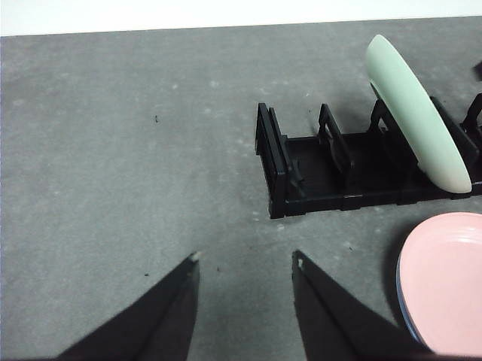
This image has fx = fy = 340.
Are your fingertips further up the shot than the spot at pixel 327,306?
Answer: yes
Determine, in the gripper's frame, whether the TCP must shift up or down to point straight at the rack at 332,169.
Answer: down
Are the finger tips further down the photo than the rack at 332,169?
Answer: yes
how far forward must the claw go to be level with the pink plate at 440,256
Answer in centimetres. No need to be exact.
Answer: 21 cm
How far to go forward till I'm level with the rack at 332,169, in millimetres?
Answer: 313 mm
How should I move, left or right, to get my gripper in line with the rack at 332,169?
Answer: right
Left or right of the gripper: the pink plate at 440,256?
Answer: right
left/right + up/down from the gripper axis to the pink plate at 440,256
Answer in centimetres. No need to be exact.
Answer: 21 cm to the right / 13 cm down
